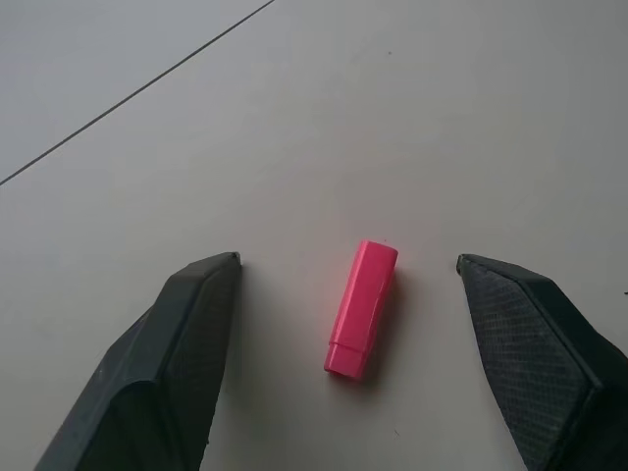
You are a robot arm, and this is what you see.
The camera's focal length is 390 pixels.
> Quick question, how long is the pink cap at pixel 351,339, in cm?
3.1 centimeters
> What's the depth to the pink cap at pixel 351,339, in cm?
8.5 centimeters
